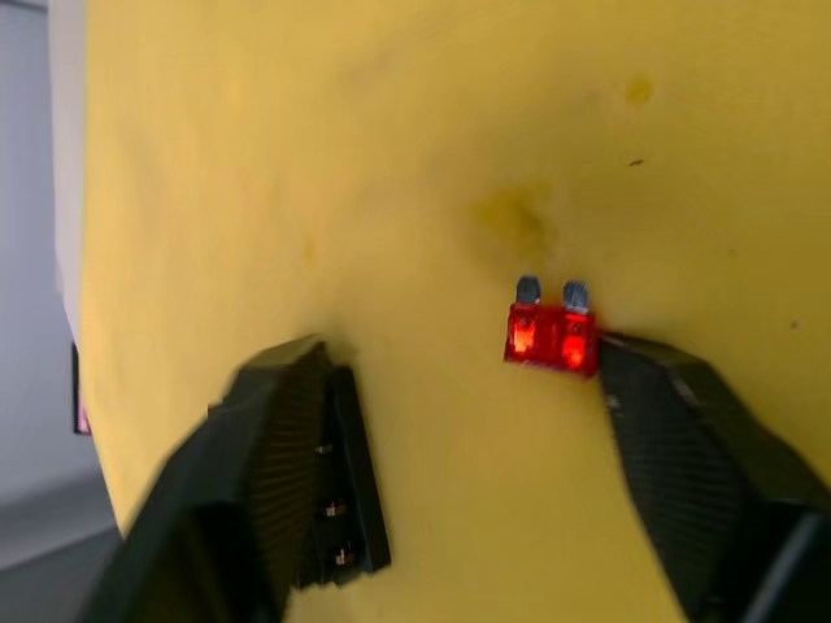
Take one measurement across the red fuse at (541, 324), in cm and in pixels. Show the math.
Real span ≈ 1.6 cm
Opposite edges: (508, 320), (598, 331)
Span in the image = √((598 - 508)² + (331 - 320)²) = 91 px
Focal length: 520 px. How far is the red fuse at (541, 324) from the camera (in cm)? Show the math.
Depth = focal length · real span / span in the image = 520 · 1.6 / 91 = 9.1 cm
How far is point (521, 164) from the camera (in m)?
0.09
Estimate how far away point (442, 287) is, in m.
0.11
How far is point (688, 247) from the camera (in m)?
0.08
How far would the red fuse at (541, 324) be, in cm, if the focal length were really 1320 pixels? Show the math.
Depth = focal length · real span / span in the image = 1320 · 1.6 / 91 = 23.2 cm
